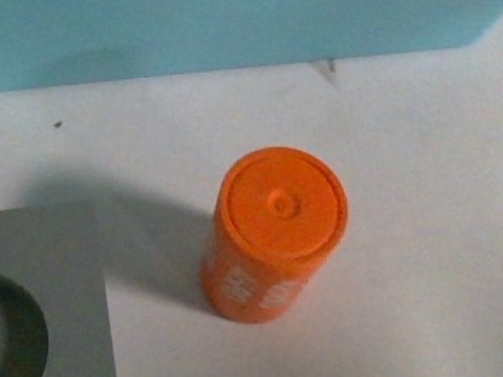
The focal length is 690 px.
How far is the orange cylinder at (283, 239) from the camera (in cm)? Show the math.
True size ≈ 4.0 cm
Edge pixels: (213, 222), (331, 251)
Size in pixels = √((331 - 213)² + (251 - 222)²) = 122 px
Depth = focal length × true size / size in pixels = 690 × 4.0 / 122 = 22.6 cm
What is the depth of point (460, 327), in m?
0.311
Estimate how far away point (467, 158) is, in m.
0.344
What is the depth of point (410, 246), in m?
0.323
